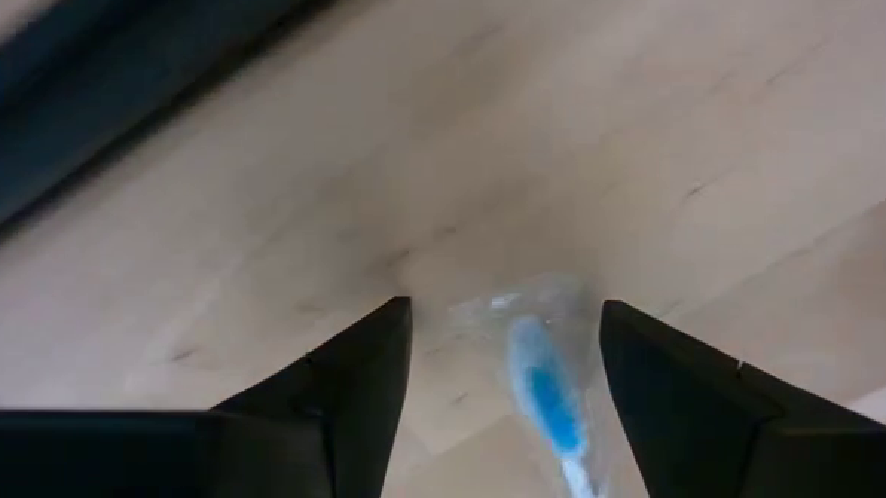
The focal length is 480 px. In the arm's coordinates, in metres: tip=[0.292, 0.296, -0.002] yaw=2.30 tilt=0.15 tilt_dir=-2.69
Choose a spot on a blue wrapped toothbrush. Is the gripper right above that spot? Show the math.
Blue wrapped toothbrush: pixel (546, 387)
Going straight down, the gripper lands at: (504, 315)
Error right in the picture ≈ 0.011 m
Error up in the picture ≈ -0.019 m
Picture right, in the arm's axes = (cos(yaw), sin(yaw)) = (cos(2.30), sin(2.30)) = (-0.666, 0.746)
Picture up, in the arm's axes = (-sin(yaw), cos(yaw)) = (-0.746, -0.666)
Move = error right × picture right + error up × picture up = 0.011 × (-0.666, 0.746) + (-0.019) × (-0.746, -0.666) = (0.007, 0.021) m
New position = tip + move = (0.292, 0.296) + (0.007, 0.021) = (0.299, 0.317) m
Length of the move = √(0.007² + 0.021²) = 0.022 m
Lined up (within 0.02 m)? 0.022 ≥ 0.02, so no
